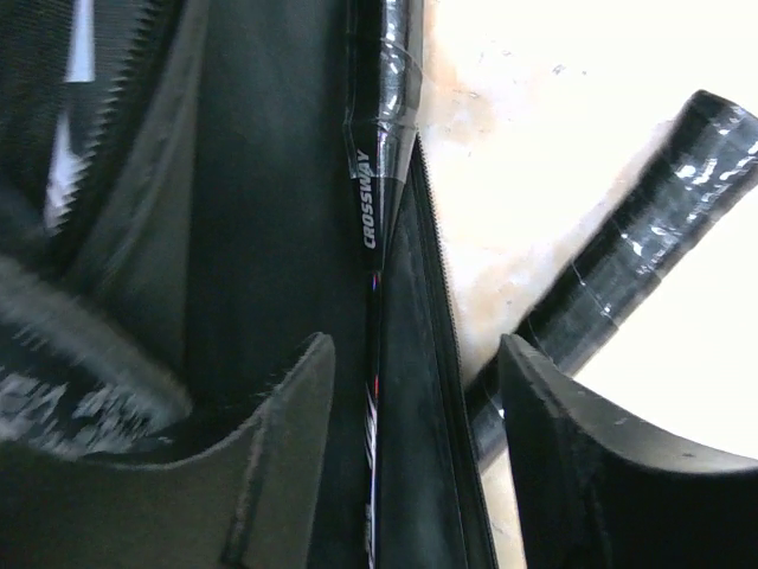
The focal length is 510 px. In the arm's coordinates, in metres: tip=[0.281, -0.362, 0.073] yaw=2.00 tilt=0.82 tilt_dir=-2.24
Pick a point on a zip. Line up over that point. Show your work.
Zip: pixel (437, 283)
Where the gripper would land: (477, 314)
Offset right in the picture ≈ -0.014 m
Offset up in the picture ≈ 0.012 m
Picture right, in the arm's axes = (cos(yaw), sin(yaw)) = (cos(2.00), sin(2.00)) = (-0.416, 0.909)
Picture up, in the arm's axes = (-sin(yaw), cos(yaw)) = (-0.909, -0.416)
Move = offset right × picture right + offset up × picture up = -0.014 × (-0.416, 0.909) + 0.012 × (-0.909, -0.416) = (-0.005, -0.018) m
New position = tip + move = (0.281, -0.362) + (-0.005, -0.018) = (0.276, -0.380) m
Distance to move = √((-0.005)² + (-0.018)²) = 0.019 m
Lined up before the move (within 0.02 m)? 0.019 < 0.02, so yes
